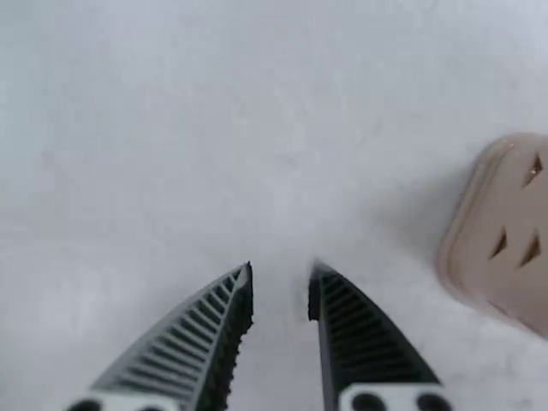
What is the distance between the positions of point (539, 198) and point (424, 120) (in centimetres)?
5.2

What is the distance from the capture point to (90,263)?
15.9cm

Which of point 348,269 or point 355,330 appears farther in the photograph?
point 348,269

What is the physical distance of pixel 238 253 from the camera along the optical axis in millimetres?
159

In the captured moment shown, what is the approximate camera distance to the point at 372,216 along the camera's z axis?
15.8cm

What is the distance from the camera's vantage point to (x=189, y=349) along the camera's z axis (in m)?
0.091

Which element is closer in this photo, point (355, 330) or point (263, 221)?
point (355, 330)

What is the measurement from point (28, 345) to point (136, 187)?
80 millimetres

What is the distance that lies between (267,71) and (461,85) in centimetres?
7.7

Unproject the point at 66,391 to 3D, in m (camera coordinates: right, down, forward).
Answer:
(-0.083, 0.079, 0.163)

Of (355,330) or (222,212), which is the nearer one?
(355,330)

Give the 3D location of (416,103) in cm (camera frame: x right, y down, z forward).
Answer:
(6.0, -3.9, 15.5)

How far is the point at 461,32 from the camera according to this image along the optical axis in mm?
154

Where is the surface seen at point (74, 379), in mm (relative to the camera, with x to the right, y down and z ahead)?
(-79, 74, 162)

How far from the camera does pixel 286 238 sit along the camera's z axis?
0.519 feet

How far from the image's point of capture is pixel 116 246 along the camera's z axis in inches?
6.24

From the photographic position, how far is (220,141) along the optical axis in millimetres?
156

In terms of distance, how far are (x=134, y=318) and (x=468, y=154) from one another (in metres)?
0.151

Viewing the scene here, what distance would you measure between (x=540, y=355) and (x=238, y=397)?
125 millimetres

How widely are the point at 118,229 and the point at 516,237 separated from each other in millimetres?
143

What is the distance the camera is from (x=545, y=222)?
114 mm
